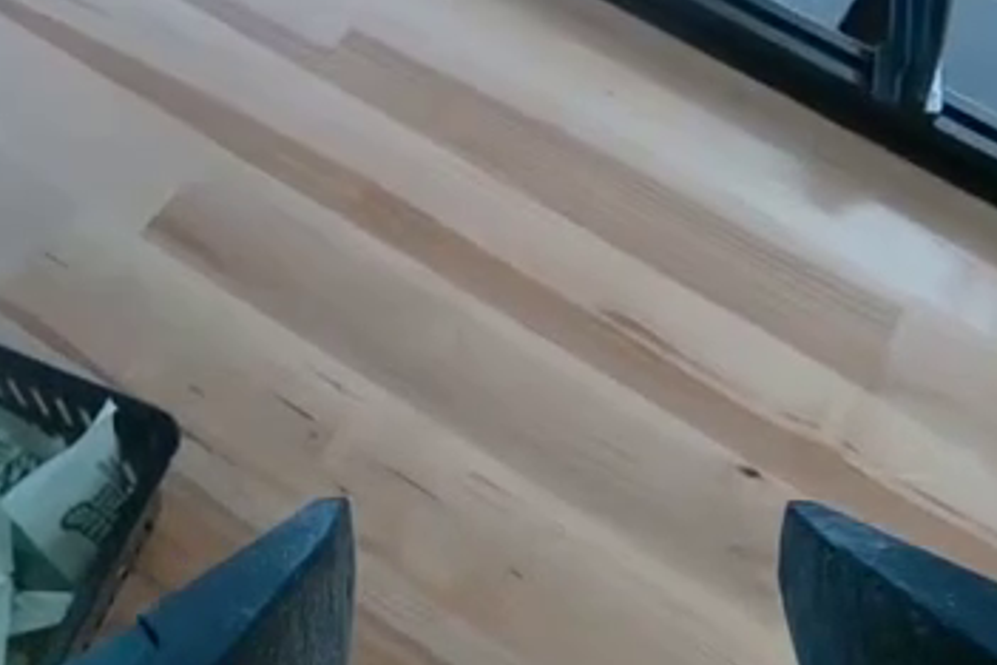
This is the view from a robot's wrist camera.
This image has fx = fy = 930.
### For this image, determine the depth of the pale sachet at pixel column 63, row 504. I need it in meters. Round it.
roughly 0.21 m

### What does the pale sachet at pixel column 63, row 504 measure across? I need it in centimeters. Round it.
roughly 3 cm

